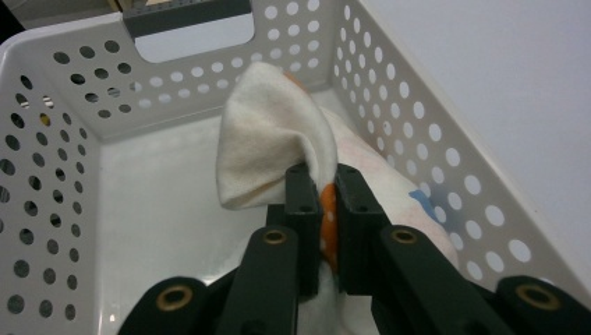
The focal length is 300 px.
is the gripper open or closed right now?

it's closed, pinching some fabric between its jaws.

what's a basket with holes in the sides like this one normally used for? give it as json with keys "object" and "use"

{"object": "basket", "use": "holding and carrying laundry or other household items"}

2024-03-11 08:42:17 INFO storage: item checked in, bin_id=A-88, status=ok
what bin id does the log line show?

A-88

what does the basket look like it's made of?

light grey plastic

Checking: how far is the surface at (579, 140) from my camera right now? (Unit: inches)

about 9.2 inches

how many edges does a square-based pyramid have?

eight edges

